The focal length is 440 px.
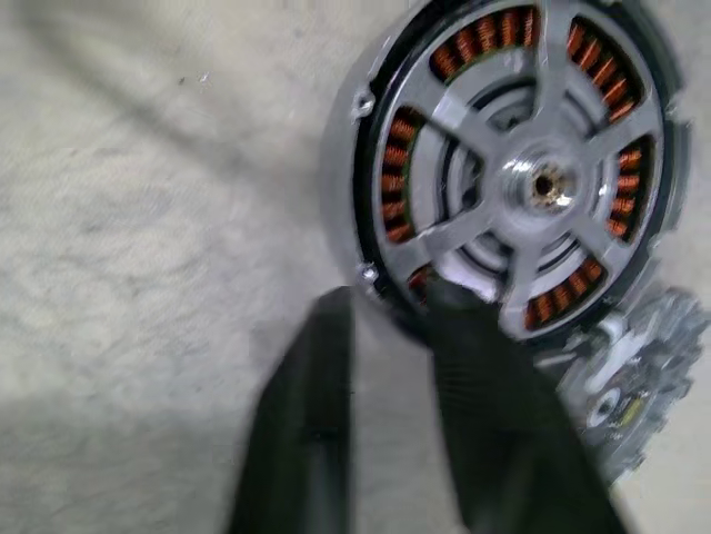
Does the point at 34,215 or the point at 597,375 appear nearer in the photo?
the point at 34,215

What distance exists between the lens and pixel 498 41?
0.107m

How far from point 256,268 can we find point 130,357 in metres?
0.041

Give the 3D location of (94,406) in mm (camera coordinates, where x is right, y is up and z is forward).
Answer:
(-69, -37, 117)

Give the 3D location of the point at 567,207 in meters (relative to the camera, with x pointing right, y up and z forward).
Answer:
(0.059, 0.016, 0.118)

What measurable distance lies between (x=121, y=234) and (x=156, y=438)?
5.9 centimetres

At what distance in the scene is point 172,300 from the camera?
117 mm

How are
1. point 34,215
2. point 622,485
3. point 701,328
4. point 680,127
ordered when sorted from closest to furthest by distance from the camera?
point 34,215 → point 680,127 → point 701,328 → point 622,485

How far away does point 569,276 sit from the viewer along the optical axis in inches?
5.10

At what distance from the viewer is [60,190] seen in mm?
104

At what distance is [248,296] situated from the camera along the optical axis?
123mm

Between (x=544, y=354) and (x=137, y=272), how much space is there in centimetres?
11.7

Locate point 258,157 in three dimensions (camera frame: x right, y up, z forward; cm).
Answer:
(-2.4, 2.9, 11.5)

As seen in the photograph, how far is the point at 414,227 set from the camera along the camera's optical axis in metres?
0.112

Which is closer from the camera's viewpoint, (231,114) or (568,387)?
(231,114)

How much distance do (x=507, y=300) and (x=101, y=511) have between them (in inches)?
5.08

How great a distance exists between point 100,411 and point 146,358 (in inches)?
0.73

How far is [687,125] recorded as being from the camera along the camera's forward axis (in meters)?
0.125

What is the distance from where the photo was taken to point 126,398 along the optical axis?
0.119 m

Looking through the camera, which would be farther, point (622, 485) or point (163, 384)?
point (622, 485)

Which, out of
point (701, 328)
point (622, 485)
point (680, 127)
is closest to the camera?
point (680, 127)

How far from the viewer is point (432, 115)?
0.105 metres

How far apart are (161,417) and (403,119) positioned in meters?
0.104
